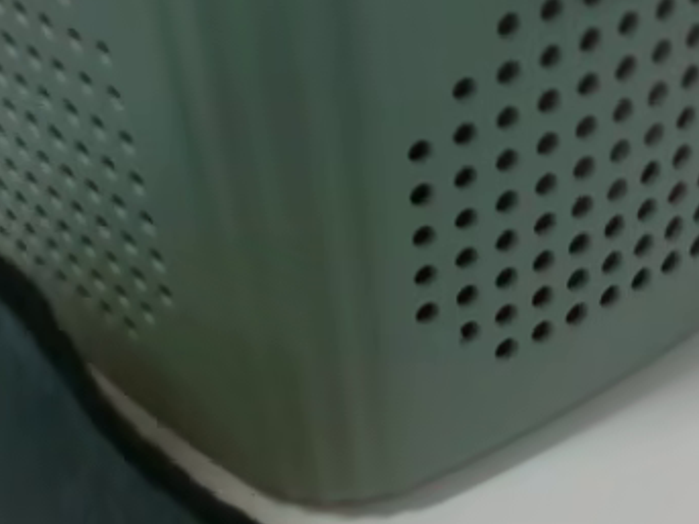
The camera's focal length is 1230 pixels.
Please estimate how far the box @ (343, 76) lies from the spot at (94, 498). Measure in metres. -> 0.131 metres
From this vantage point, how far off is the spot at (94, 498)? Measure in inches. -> 11.7 inches
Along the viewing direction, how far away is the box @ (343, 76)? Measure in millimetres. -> 222 millimetres
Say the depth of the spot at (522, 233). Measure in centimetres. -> 27.1 centimetres
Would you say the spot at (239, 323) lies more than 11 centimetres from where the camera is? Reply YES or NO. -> YES
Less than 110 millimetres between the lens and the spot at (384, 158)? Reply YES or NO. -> NO
